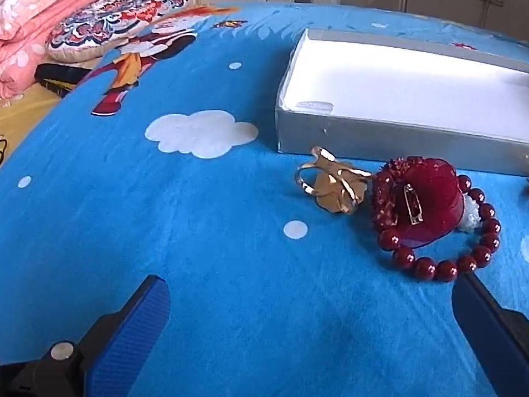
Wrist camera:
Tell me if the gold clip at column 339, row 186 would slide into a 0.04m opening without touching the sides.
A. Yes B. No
A. Yes
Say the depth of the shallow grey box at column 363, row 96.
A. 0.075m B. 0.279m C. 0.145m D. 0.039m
B. 0.279m
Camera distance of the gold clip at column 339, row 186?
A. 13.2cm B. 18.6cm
B. 18.6cm
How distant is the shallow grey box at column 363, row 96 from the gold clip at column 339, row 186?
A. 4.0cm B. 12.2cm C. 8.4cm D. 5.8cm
B. 12.2cm
